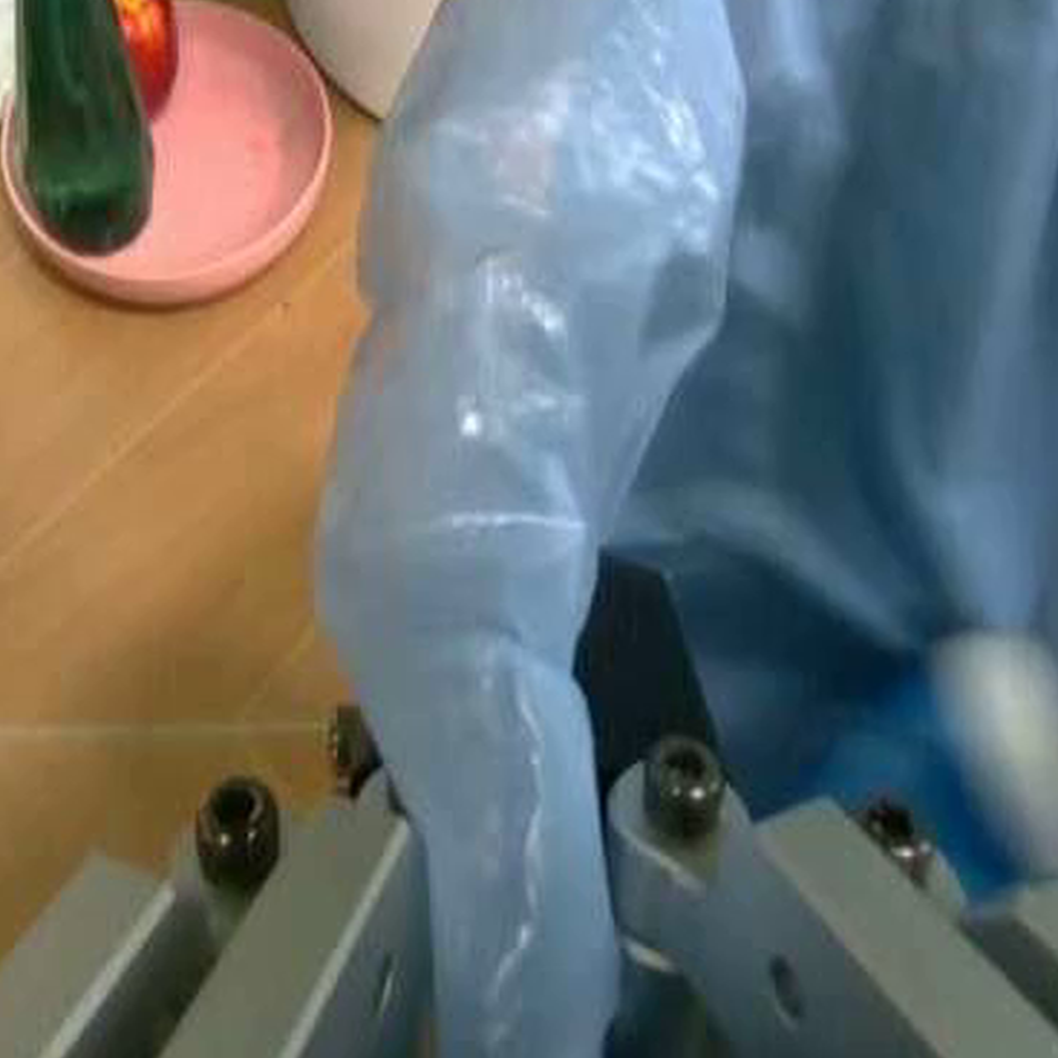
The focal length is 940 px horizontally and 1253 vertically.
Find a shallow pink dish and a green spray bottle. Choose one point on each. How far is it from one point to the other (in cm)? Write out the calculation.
Shallow pink dish: pixel (214, 174), depth ≈ 62.0 cm
Green spray bottle: pixel (76, 76), depth ≈ 52.0 cm
Gap in the image plane ≈ 5.7 cm
Depth gap = 62.0 − 52.0 = 10.0 cm
Total distance = √(gap in the image plane² + depth gap²) = √(5.7² + 10.0²) = 11.5 cm
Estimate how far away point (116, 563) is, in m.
0.496
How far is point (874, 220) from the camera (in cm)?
18.6
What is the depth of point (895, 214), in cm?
18.5
